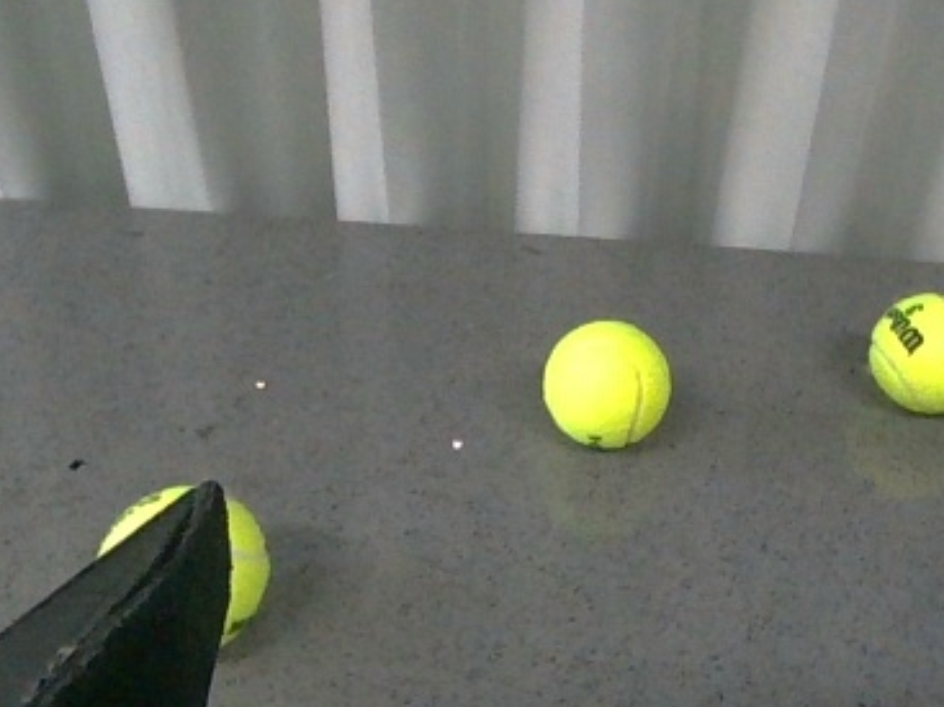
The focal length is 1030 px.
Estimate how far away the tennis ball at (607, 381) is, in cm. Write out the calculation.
Actual size ~ 6.6 cm
Endpoints: (607, 322), (607, 448)
Apparent size = 448 - 322 = 126 px
Depth = focal length * actual size / apparent size = 1030 * 6.6 / 126 = 54.0 cm
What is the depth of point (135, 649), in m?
0.080
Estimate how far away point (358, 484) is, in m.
0.518
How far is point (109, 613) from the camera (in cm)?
7.9
